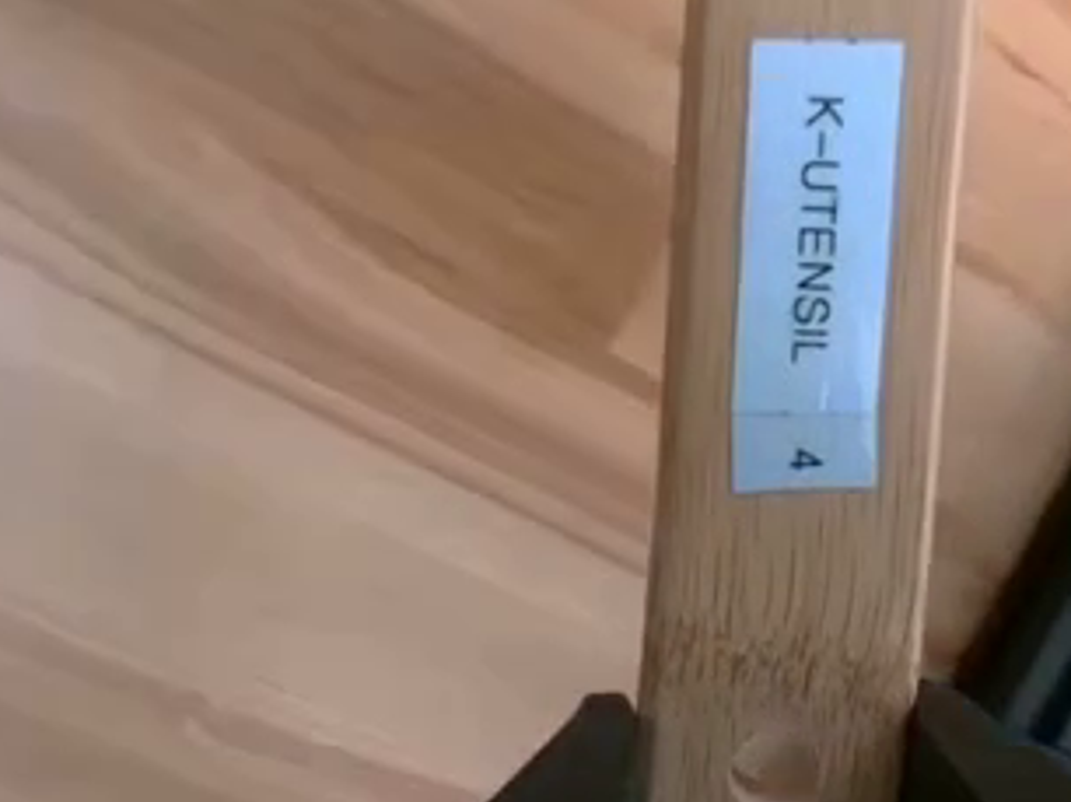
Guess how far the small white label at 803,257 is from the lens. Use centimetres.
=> Its depth is about 9.1 centimetres.
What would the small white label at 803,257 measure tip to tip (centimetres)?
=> around 3.5 centimetres
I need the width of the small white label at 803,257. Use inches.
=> My estimate is 0.5 inches.
